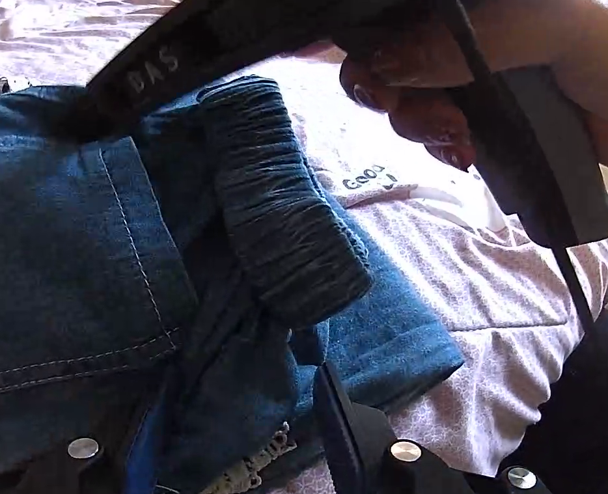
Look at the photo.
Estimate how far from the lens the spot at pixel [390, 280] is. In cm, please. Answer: About 17.5 centimeters
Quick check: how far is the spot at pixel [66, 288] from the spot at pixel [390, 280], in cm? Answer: About 13.0 centimeters
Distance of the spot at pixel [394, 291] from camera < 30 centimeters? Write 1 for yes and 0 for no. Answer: 1
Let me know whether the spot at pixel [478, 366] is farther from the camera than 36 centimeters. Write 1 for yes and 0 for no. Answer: 0
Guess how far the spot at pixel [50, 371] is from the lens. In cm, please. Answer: About 9.2 centimeters
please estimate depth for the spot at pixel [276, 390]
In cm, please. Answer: About 11.5 centimeters
